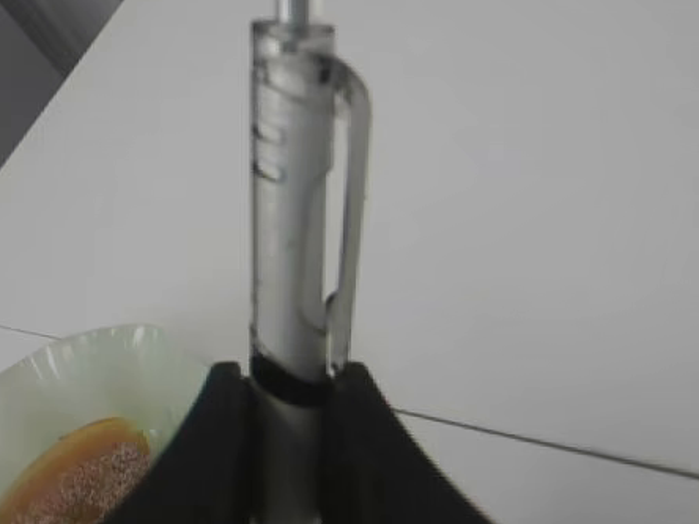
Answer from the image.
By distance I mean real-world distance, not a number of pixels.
Operator: How far is the spot at (x=216, y=194) to the spot at (x=2, y=36)?
Robot: roughly 86.5 centimetres
Operator: depth of the spot at (x=677, y=315)
Robot: roughly 36.0 centimetres
Operator: Please report the distance between the lens and the spot at (x=216, y=194).
Robot: roughly 55.9 centimetres
Operator: Please identify which of the spot at (x=2, y=36) and the spot at (x=136, y=57) is nearest the camera.
Robot: the spot at (x=136, y=57)
